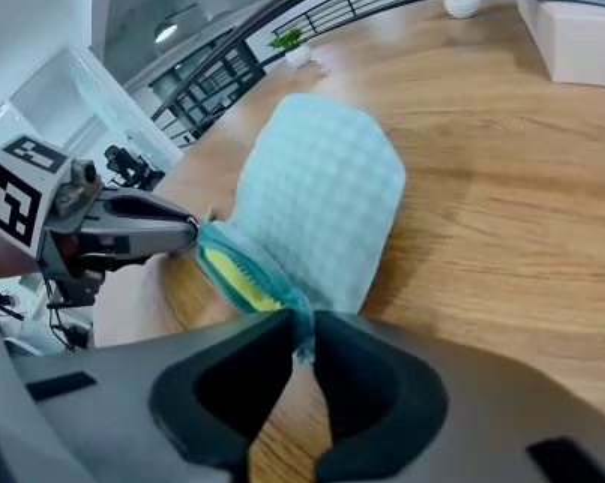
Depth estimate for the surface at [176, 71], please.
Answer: 402.5 centimetres, roughly.
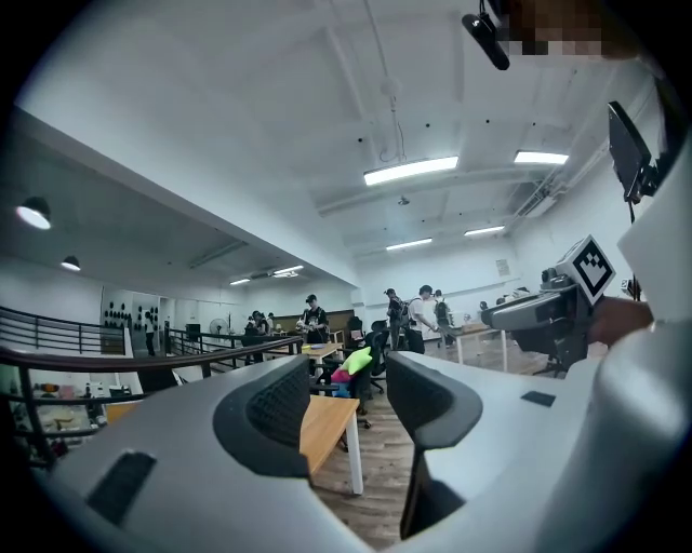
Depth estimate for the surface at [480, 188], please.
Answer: 278.5 centimetres, roughly.
